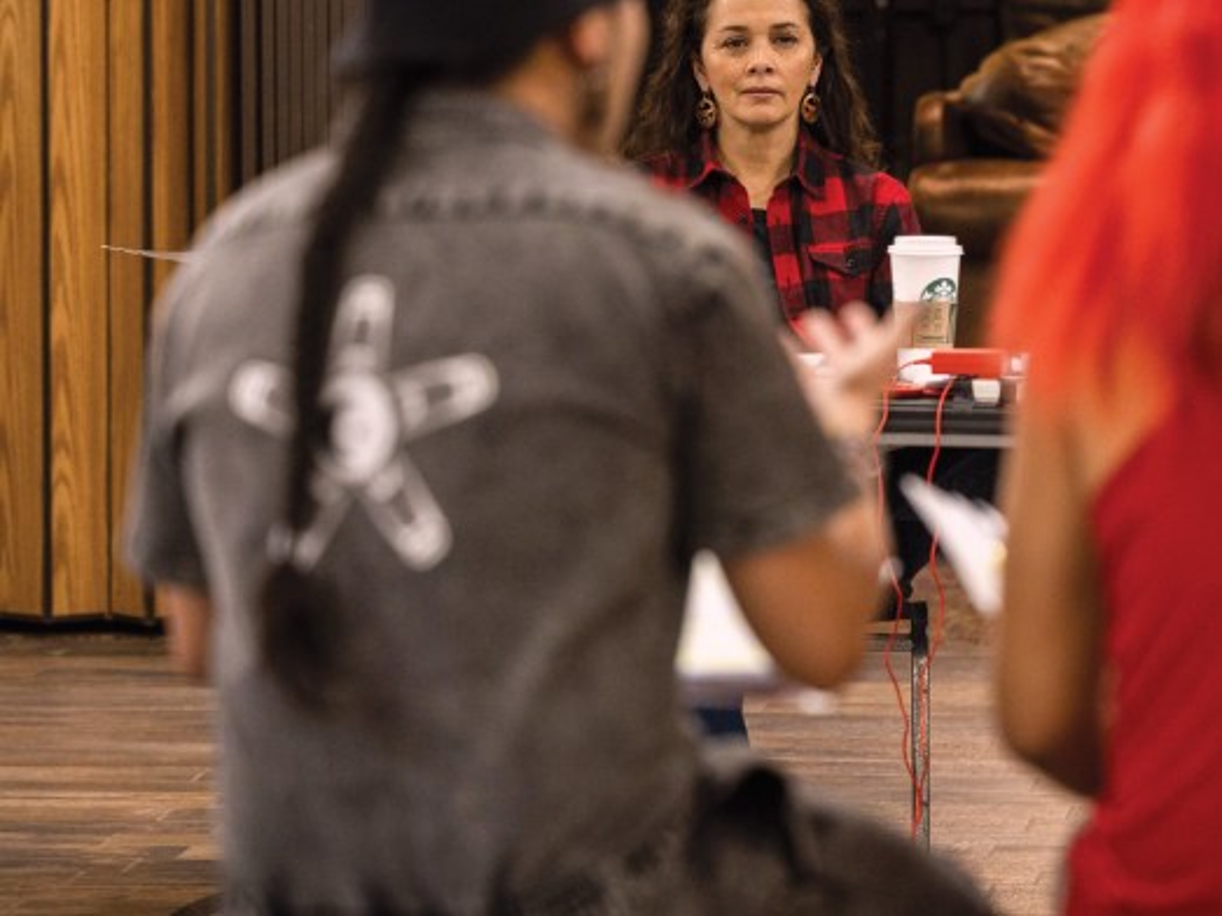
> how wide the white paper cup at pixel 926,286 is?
0.08 metres.
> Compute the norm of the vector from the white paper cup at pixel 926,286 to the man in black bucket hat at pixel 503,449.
2.04 metres.
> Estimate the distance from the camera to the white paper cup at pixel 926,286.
4.47 metres.
